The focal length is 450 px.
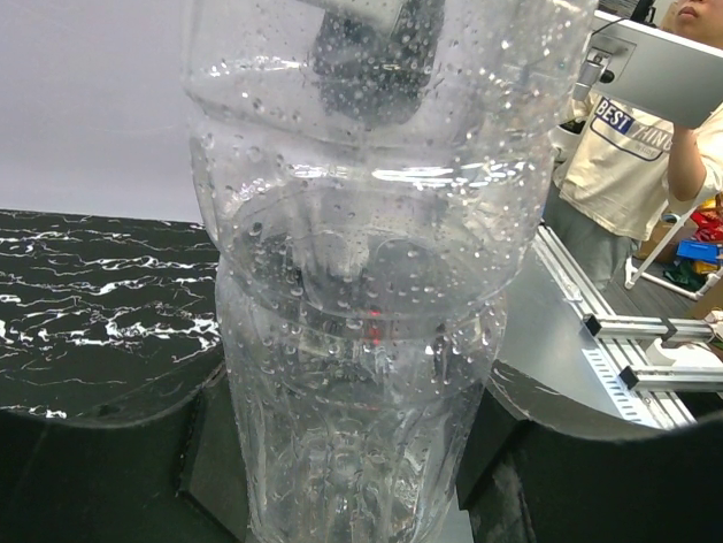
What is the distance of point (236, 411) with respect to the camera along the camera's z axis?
97mm

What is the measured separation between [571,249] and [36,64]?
1.285 metres

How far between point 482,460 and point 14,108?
867mm

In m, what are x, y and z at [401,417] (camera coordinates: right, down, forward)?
(0.008, 0.028, 0.087)

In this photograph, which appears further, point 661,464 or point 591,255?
point 591,255

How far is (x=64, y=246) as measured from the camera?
696mm

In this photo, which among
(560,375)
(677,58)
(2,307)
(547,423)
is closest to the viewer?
(547,423)

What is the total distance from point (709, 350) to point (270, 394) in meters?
0.971

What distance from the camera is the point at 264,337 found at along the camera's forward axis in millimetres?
84

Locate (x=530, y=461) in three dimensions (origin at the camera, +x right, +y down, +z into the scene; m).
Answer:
(0.026, 0.029, 0.068)

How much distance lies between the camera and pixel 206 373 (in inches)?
3.66

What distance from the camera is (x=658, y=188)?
44.13 inches

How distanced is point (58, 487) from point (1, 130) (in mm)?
883

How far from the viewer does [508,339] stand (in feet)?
2.386

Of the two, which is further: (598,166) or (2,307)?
(598,166)

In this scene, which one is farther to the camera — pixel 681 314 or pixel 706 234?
pixel 706 234

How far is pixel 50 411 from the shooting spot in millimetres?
496

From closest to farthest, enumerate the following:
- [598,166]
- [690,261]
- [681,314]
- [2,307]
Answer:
[2,307]
[598,166]
[681,314]
[690,261]

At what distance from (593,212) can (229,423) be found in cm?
132.3

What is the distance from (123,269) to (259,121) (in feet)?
2.293

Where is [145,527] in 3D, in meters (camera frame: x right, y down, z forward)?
(-0.031, 0.036, 0.062)

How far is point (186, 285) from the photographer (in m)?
0.684

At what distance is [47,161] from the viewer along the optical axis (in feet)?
2.436
